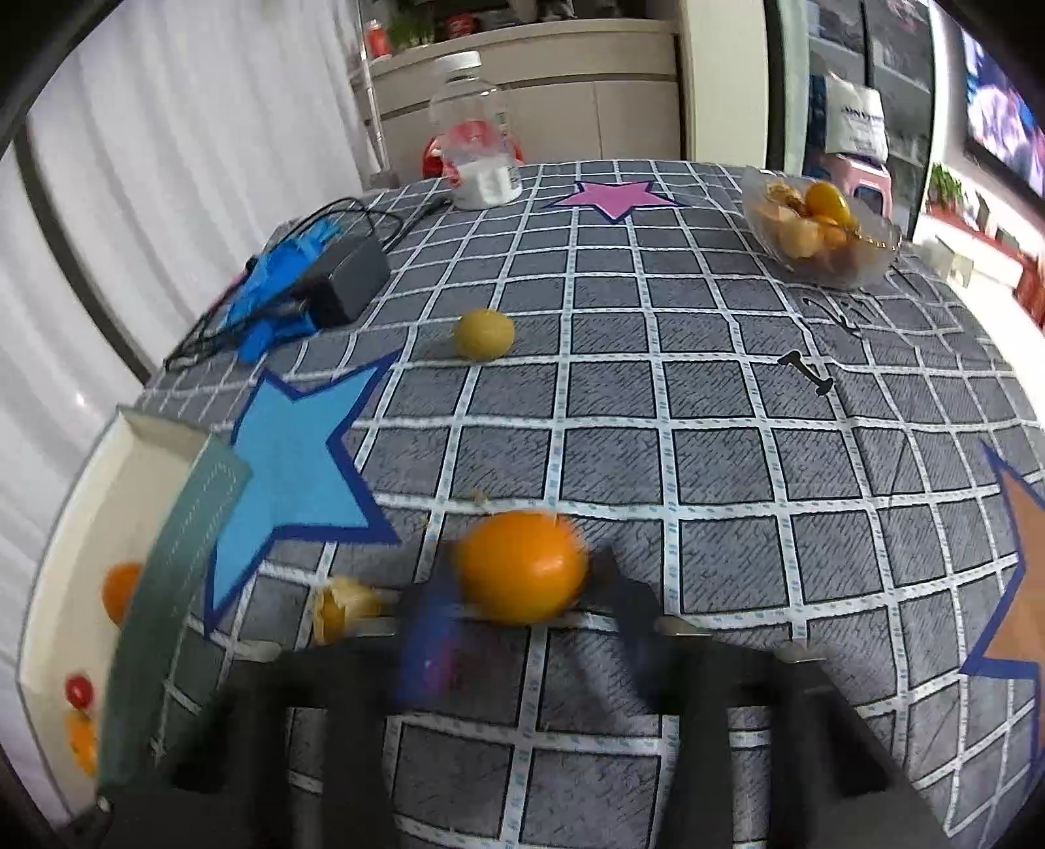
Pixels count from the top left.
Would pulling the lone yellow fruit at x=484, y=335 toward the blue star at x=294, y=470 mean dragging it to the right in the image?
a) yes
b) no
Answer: b
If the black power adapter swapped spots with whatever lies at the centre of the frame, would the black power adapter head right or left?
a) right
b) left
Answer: a
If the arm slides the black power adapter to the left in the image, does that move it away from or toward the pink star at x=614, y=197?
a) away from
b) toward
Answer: a
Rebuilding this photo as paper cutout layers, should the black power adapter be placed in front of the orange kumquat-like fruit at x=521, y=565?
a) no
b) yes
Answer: a
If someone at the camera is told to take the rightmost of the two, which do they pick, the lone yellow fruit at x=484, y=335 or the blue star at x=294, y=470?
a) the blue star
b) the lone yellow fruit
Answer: b
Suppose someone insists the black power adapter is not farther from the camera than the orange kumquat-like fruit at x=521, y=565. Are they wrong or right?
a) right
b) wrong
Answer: b
